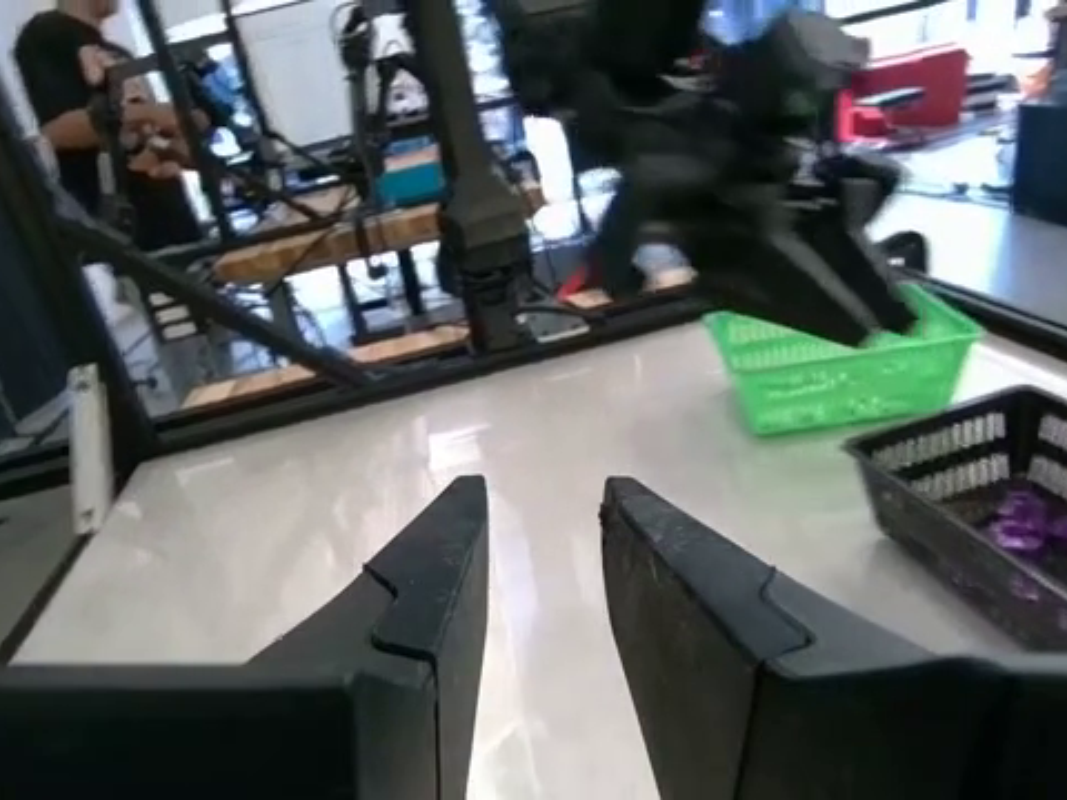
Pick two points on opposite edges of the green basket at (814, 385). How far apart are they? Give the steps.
Physical span ≈ 14.5 cm
Edges: (729, 376), (973, 340)
Span in the image = √((973 − 729)² + (376 − 340)²) = 247 px
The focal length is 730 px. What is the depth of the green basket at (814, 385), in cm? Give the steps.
Distance from the camera = focal length × physical span ÷ span in the image = 730 × 14.5 ÷ 247 = 42.9 cm
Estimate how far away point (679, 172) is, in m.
0.287
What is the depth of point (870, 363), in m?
0.451
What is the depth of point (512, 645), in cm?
36.3
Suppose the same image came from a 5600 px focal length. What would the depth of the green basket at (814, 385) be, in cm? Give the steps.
Distance from the camera = focal length × physical span ÷ span in the image = 5600 × 14.5 ÷ 247 = 328.7 cm
